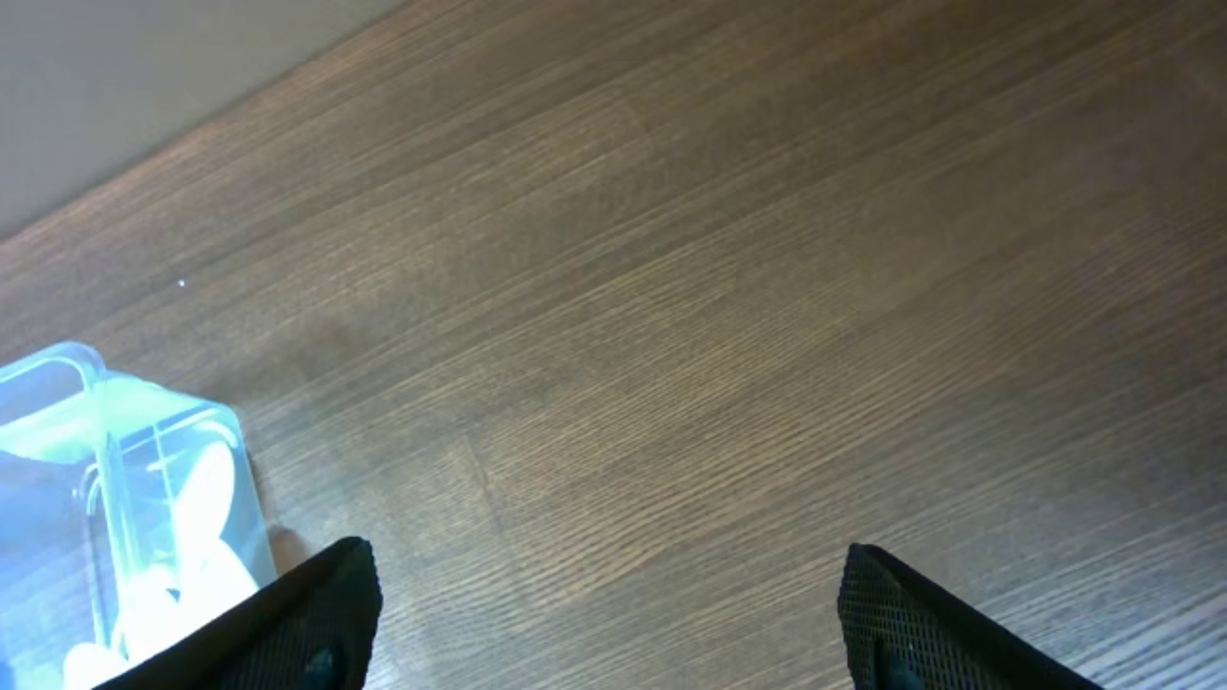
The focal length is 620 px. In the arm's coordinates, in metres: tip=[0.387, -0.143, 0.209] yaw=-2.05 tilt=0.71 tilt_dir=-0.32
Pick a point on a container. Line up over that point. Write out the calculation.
Container: at (96, 591)
Where the gripper would land: (669, 531)
Error right in the picture ≈ -0.320 m
Error up in the picture ≈ -0.035 m
Picture right, in the arm's axes = (cos(yaw), sin(yaw)) = (cos(-2.05), sin(-2.05)) = (-0.461, -0.887)
Picture up, in the arm's axes = (-sin(yaw), cos(yaw)) = (0.887, -0.461)
Move = error right * picture right + error up * picture up = -0.320 * (-0.461, -0.887) + (-0.035) * (0.887, -0.461) = (0.116, 0.300) m
Target = tip + move = (0.387, -0.143) + (0.116, 0.300) = (0.503, 0.157) m
Length of the move = sqrt(0.116^2 + 0.300^2) = 0.322 m
Lined up to begin with (within 0.02 m)? 0.322 >= 0.02, so no
